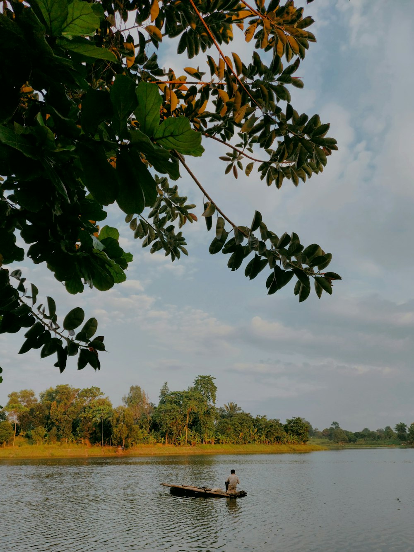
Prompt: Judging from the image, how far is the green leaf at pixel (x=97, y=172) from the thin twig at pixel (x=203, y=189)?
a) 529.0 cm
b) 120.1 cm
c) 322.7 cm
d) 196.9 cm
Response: b

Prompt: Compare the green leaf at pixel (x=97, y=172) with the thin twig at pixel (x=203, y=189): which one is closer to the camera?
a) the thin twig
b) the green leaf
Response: b

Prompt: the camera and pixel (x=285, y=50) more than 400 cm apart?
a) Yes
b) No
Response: b

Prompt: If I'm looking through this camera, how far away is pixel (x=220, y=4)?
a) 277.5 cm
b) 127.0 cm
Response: a

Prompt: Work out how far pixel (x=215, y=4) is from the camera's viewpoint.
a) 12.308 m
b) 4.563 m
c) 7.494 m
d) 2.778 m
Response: d

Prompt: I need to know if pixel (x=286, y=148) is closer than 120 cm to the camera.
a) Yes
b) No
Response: b

